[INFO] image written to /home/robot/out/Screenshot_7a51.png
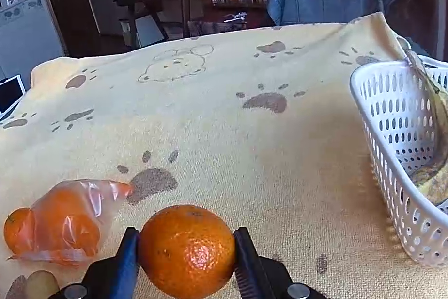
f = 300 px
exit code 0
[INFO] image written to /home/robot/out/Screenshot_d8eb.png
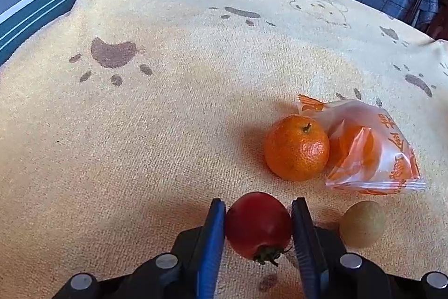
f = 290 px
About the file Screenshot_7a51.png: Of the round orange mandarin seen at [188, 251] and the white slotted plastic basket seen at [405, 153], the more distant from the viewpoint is the white slotted plastic basket.
